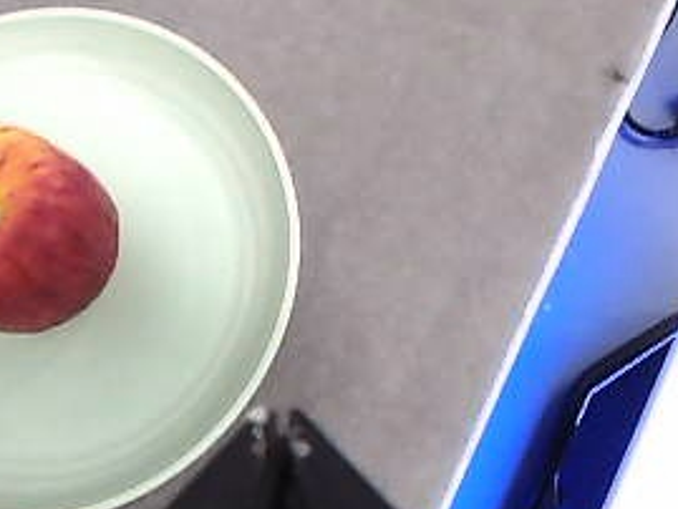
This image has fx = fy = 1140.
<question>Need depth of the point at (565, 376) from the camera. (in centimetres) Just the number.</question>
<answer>117.0</answer>
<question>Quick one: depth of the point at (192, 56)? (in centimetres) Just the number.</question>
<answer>45.4</answer>
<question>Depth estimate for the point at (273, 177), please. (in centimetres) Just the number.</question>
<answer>44.5</answer>
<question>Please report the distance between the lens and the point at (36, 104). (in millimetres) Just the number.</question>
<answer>464</answer>
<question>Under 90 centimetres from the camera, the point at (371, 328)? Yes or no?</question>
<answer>Yes.</answer>
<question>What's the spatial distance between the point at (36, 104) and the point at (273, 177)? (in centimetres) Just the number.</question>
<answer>10.5</answer>
